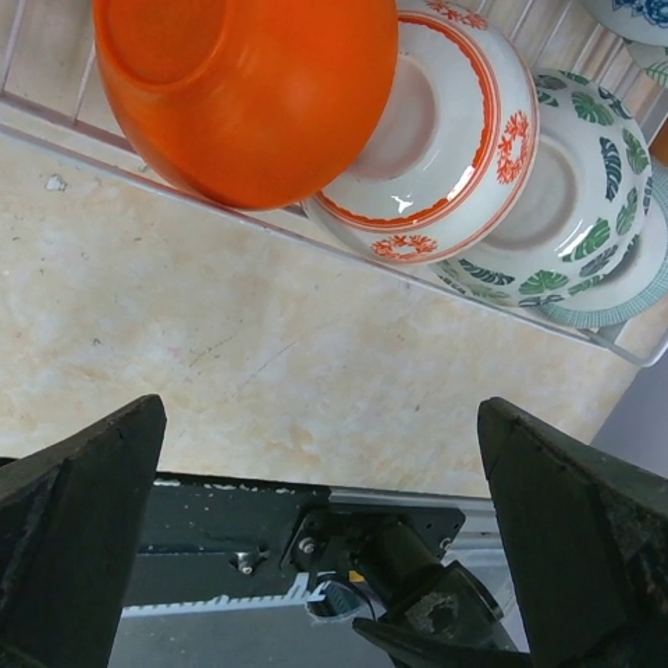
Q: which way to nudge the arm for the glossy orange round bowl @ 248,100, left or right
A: Left
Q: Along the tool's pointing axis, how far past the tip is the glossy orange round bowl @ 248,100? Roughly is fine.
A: 8 cm
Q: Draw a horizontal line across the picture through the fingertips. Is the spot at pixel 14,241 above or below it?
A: Above
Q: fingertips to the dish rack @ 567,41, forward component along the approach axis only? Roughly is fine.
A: 30 cm
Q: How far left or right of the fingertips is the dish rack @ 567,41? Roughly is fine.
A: Right 16 cm
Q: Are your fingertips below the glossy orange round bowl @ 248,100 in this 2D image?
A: Yes
